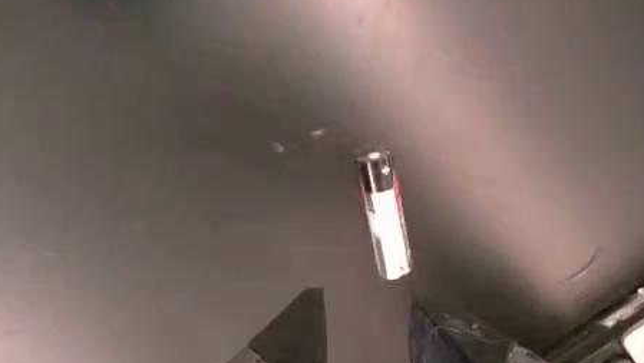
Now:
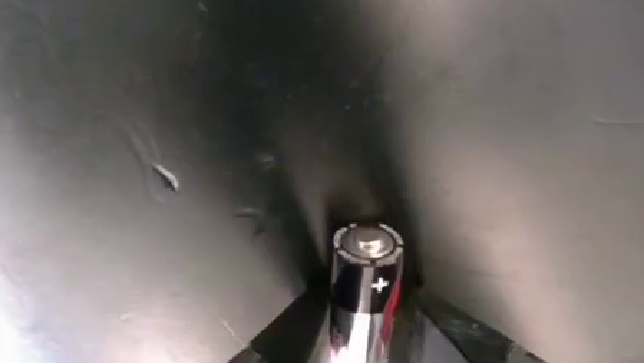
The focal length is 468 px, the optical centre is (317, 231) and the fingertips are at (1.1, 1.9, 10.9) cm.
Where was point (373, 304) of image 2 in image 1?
[384, 183]
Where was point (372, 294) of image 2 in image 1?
[382, 177]
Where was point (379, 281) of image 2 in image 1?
[385, 168]
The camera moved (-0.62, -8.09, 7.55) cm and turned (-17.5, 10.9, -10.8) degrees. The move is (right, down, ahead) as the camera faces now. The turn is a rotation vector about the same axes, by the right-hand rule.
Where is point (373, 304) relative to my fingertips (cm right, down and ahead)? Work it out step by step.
In image 1: (384, 183)
Lens distortion: small
Without the rotation = (384, 183) rotated by (17.5, -10.9, 10.8) degrees = (319, 37)
Parallax in y = 37 - 304 = -267 px
Pixels from centre = 37 - 231 = -194 px
Depth = (focal length · move down - pixels from centre · move ahead) / parallax = (468 · (-8.09) - (-194) · 7.55) / (-267) = (-3786.12 - (-1464.7)) / (-267) = -2321.42 / (-267) = 8.7 cm
Right of the camera = (x - centre x) · depth / focal length = (373 - 317) · 8.7 / 468 = 1.0 cm
Down from the camera = (y - centre y) · depth / focal length = (304 - 231) · 8.7 / 468 = 1.4 cm
From the fingertips = (right, down, depth) - fingertips = (1.0, 1.4, 8.7) - (1.1, 1.9, 10.9) = (-0.1, -0.5, -2.2) cm
If I closed now, would that point be between the fingertips? maybe
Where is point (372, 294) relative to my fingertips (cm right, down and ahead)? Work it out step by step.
In image 1: (382, 177)
Lens distortion: small
Without the rotation = (382, 177) rotated by (17.5, -10.9, 10.8) degrees = (318, 30)
Parallax in y = 30 - 294 = -264 px
Pixels from centre = 30 - 231 = -201 px
Depth = (focal length · move down - pixels from centre · move ahead) / parallax = (468 · (-8.09) - (-201) · 7.55) / (-264) = (-3786.12 - (-1517.55)) / (-264) = -2268.57 / (-264) = 8.6 cm
Right of the camera = (x - centre x) · depth / focal length = (372 - 317) · 8.6 / 468 = 1.0 cm
Down from the camera = (y - centre y) · depth / focal length = (294 - 231) · 8.6 / 468 = 1.2 cm
From the fingertips = (right, down, depth) - fingertips = (1.0, 1.2, 8.6) - (1.1, 1.9, 10.9) = (-0.1, -0.7, -2.3) cm
If I closed now, would that point be between the fingertips? maybe
